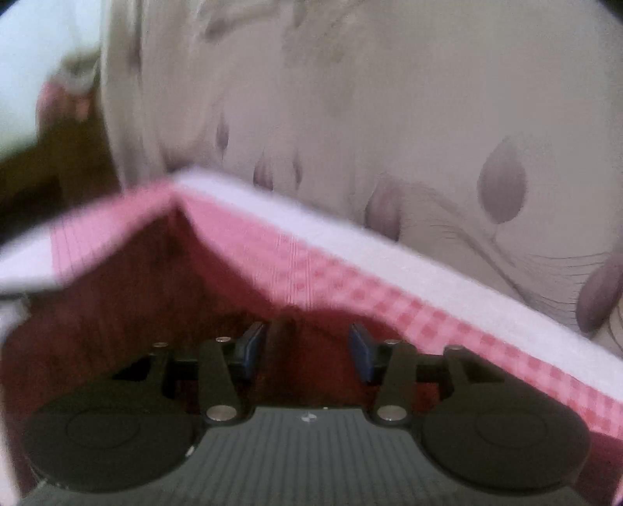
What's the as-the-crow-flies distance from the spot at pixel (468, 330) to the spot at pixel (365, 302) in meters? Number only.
0.105

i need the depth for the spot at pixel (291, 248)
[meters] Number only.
0.357

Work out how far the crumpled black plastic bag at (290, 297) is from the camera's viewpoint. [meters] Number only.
not in this picture

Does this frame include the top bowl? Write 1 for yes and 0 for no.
0

